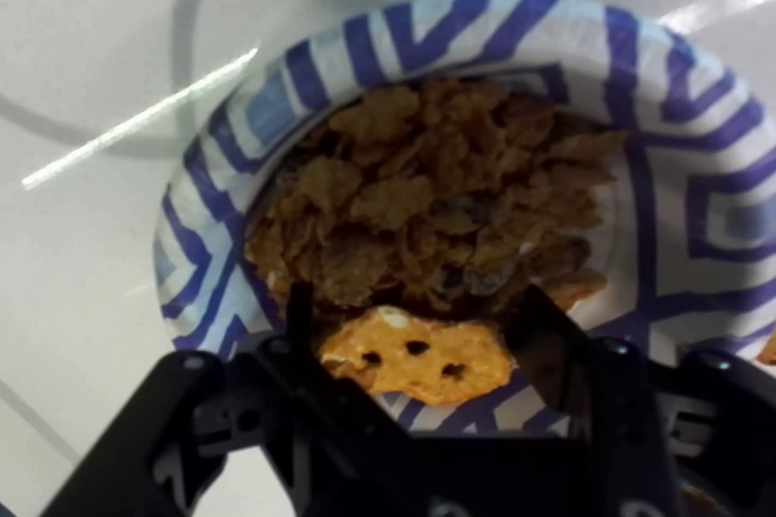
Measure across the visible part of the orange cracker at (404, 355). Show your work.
Actual size ≈ 5.8 cm
Edges: (321, 342), (511, 373)
Size in the image = √((511 − 321)² + (373 − 342)²) = 193 px
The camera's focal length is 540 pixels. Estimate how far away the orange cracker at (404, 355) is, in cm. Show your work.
Distance = focal length × actual size / size in the image = 540 × 5.8 / 193 = 16.2 cm
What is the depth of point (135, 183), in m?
0.168
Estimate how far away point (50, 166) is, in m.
0.168
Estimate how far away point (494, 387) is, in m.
0.164
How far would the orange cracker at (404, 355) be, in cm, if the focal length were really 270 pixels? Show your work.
Distance = focal length × actual size / size in the image = 270 × 5.8 / 193 = 8.1 cm
